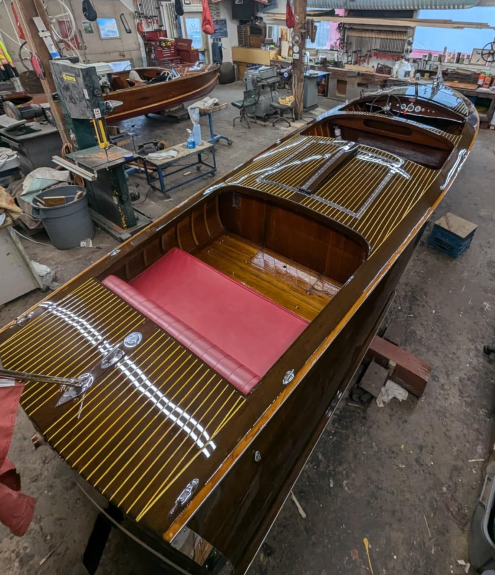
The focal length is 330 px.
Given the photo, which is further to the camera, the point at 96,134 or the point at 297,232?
the point at 96,134

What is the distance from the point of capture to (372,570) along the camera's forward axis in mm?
1588

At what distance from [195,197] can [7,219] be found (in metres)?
1.52

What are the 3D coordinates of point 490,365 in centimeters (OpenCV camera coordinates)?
(177, 56, 241)

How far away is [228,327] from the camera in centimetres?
192

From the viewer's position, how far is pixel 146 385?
1342 mm

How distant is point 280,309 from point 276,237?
2.55ft

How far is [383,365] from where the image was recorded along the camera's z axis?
2304 millimetres

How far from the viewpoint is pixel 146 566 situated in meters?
1.62

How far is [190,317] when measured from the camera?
197 centimetres

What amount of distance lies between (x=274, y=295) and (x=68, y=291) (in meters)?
1.29

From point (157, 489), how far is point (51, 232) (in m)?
3.13

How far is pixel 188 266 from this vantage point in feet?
7.48

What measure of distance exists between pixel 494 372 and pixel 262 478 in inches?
78.2

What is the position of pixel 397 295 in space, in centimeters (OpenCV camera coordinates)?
(133, 7, 296)

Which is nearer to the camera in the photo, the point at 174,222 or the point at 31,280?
the point at 174,222

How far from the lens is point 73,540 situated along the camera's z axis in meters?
1.71

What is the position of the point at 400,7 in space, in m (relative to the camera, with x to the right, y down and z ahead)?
(2.97, -5.41, 6.44)

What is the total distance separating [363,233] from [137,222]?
270 cm

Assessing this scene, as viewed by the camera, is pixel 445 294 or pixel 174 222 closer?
pixel 174 222

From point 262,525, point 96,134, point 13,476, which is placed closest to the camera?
point 13,476

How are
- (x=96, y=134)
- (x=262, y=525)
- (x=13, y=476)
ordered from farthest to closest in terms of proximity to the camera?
(x=96, y=134), (x=262, y=525), (x=13, y=476)

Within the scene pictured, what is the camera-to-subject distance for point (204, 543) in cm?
111
